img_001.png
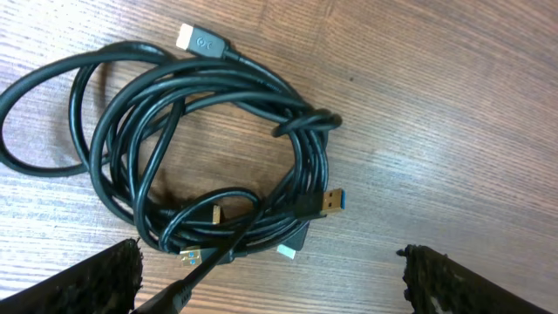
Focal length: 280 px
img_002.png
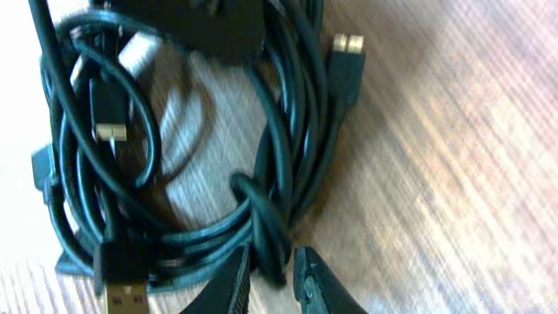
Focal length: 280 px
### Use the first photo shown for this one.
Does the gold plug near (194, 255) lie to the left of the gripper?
yes

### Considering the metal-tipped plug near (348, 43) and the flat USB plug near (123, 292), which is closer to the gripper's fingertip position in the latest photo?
the flat USB plug

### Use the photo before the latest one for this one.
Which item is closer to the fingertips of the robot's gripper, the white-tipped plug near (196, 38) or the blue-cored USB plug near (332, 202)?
the blue-cored USB plug

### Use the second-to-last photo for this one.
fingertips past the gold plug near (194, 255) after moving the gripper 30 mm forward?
no

